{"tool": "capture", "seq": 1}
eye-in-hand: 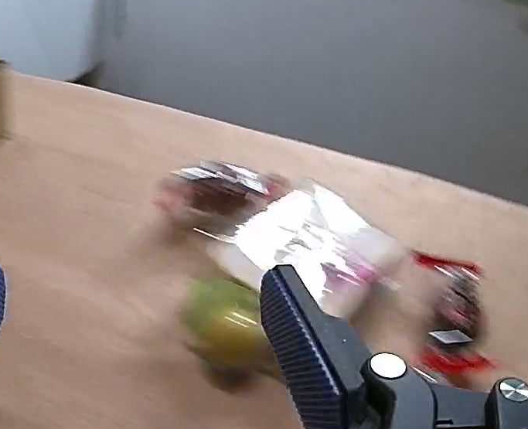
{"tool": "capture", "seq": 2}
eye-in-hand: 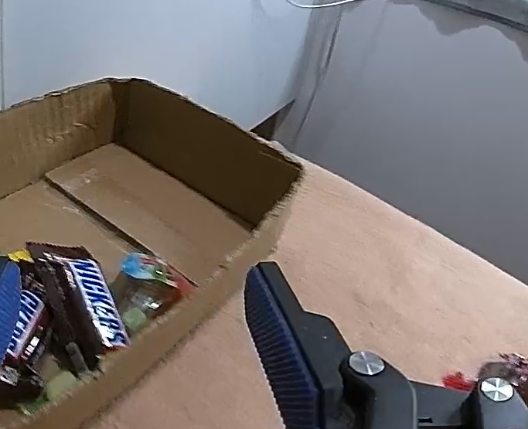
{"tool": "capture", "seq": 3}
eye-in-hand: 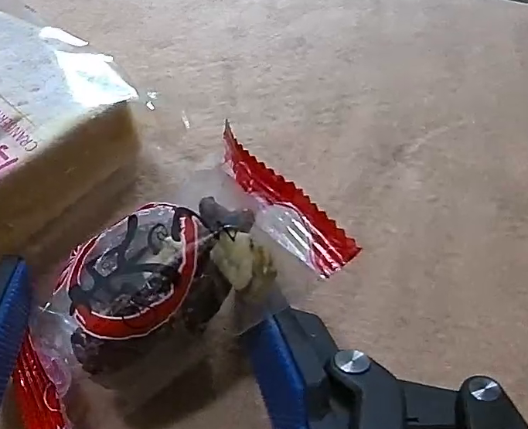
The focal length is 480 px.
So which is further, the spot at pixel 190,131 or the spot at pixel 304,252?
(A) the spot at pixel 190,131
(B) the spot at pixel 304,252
A
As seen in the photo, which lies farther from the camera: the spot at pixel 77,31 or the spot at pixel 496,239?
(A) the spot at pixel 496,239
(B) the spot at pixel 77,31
B
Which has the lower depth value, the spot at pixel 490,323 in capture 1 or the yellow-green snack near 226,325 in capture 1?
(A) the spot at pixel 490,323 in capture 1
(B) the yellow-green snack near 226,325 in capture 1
B
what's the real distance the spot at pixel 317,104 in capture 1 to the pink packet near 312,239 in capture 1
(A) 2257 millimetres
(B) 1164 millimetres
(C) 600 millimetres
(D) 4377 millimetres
C
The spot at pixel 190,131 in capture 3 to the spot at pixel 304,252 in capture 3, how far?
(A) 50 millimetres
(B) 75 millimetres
B
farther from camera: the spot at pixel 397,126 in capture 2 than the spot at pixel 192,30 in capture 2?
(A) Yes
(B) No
A
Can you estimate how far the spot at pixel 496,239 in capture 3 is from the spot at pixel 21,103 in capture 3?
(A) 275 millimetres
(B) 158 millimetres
B
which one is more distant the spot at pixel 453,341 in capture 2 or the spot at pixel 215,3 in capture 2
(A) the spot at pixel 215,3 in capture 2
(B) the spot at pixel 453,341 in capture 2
A
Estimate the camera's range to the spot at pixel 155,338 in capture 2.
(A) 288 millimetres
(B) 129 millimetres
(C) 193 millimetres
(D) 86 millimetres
C
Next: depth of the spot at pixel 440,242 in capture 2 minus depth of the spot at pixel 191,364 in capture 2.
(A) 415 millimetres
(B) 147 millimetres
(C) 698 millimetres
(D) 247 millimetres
B
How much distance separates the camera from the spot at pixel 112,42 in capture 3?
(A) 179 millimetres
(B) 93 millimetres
A
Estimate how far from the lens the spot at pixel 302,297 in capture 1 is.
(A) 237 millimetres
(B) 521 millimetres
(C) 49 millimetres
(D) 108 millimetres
D
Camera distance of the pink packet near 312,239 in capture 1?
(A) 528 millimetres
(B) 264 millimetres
B
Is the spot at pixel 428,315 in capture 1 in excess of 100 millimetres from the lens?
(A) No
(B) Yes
B
